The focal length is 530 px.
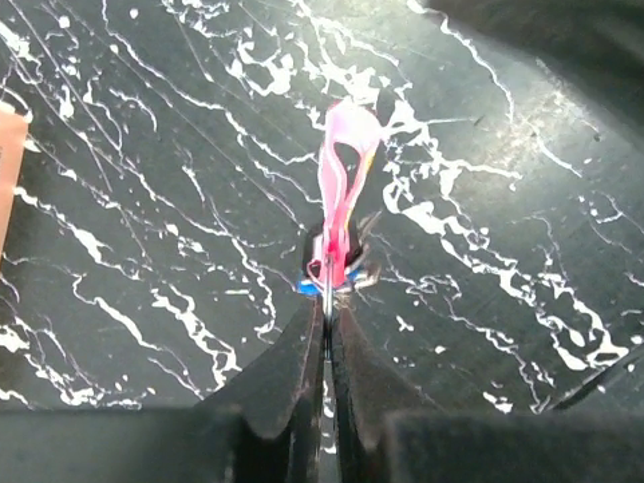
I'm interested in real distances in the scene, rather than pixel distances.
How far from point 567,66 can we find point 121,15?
1.016 feet

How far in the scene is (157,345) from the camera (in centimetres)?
42.5

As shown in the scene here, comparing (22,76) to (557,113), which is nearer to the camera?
(557,113)

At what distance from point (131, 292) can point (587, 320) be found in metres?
0.342

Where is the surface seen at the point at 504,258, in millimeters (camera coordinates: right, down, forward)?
(128, 12, 366)

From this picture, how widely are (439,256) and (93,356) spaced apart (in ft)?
0.959

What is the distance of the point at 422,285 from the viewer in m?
0.380

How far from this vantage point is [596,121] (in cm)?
32.8

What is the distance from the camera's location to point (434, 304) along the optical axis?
1.260 ft

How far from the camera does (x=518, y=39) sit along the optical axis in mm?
114

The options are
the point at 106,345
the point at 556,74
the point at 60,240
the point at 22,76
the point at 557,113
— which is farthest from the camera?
the point at 106,345

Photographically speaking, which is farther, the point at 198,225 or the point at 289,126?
the point at 198,225

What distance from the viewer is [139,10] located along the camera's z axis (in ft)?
1.108

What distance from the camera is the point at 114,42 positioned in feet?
1.137

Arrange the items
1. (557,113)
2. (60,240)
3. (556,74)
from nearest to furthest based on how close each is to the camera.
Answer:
(556,74) → (557,113) → (60,240)

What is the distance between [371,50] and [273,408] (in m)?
0.296

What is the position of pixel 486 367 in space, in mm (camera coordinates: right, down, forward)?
(126, 96, 397)

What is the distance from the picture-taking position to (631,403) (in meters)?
0.394

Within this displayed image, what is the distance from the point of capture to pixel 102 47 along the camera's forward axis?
0.349m

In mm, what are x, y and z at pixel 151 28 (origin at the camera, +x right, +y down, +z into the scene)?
(-110, -138, 341)

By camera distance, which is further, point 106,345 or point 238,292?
point 106,345

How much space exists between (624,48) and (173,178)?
1.046ft

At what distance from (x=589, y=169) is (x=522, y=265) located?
7.8cm
